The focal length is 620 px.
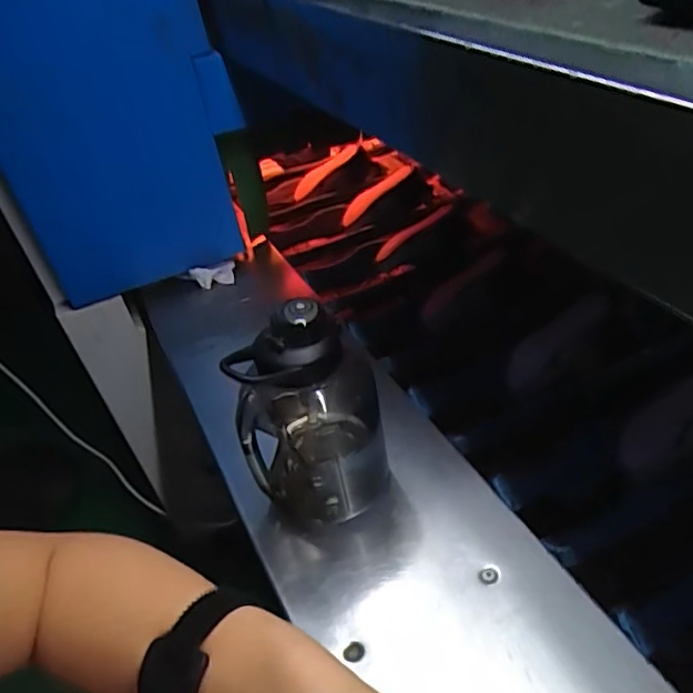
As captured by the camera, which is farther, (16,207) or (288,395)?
(16,207)

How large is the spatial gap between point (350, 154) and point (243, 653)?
48.16 inches

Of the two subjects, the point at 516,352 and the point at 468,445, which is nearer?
the point at 468,445

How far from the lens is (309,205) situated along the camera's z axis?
1354 millimetres

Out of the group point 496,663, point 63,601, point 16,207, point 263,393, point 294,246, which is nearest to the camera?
point 63,601

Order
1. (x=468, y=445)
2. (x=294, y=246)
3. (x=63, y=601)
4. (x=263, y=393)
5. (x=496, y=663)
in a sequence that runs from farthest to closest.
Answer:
(x=294, y=246) → (x=468, y=445) → (x=263, y=393) → (x=496, y=663) → (x=63, y=601)

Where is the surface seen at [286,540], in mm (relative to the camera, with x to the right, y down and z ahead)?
(-59, 197, 617)

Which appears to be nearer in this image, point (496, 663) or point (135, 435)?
point (496, 663)

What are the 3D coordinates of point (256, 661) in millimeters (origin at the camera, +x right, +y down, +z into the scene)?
(-37, 131, 252)

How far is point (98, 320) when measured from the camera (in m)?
1.060

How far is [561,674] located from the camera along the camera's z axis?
46.2 centimetres

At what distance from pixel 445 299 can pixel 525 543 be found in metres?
0.491

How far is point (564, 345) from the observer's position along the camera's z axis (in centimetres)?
80.3

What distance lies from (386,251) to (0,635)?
2.985 ft

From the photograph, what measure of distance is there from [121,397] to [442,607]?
88.7cm

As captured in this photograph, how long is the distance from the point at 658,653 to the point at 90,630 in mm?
482

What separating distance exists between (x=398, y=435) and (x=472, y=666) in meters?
0.284

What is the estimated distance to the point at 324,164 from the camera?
1.374 metres

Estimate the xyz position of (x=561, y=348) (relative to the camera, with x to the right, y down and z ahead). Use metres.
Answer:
(0.288, 0.004, 0.805)

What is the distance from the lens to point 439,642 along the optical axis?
1.644ft

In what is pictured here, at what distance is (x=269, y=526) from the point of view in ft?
2.105

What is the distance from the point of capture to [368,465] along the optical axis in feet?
2.130

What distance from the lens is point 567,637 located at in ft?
1.593
